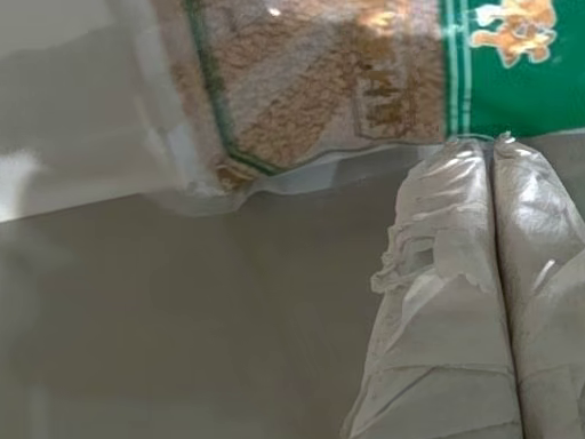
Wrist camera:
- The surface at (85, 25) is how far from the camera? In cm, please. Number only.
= 25.3
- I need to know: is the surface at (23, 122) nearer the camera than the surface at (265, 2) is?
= no
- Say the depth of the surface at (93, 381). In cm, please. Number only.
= 21.7
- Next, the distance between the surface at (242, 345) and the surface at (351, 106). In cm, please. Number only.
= 7.9
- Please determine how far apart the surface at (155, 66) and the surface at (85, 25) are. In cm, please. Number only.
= 2.8
